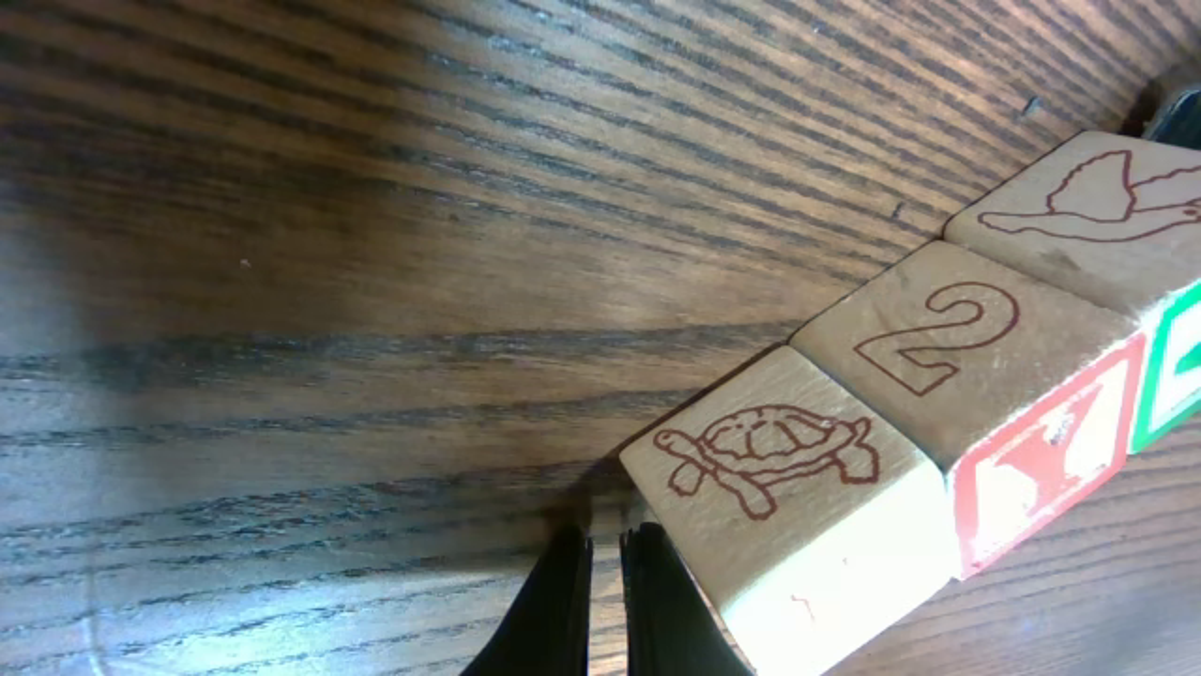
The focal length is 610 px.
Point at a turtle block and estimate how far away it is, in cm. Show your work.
Pixel: (794, 494)
Endpoints: (725, 383), (885, 628)
Size in pixels = √((885 − 725)² + (628 − 383)²) = 293 px
Real size ≈ 4.0 cm
Distance = focal length × real size / size in pixels = 610 × 4.0 / 293 = 8.3 cm
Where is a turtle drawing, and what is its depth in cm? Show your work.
Pixel: (770, 444)
Endpoints: (668, 485), (868, 435)
Size in pixels = √((868 − 668)² + (485 − 435)²) = 206 px
Real size ≈ 2.7 cm
Distance = focal length × real size / size in pixels = 610 × 2.7 / 206 = 8.0 cm
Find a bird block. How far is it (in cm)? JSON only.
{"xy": [1091, 224], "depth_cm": 8.4}
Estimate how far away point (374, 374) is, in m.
0.070
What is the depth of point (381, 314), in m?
0.067
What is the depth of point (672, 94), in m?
0.067
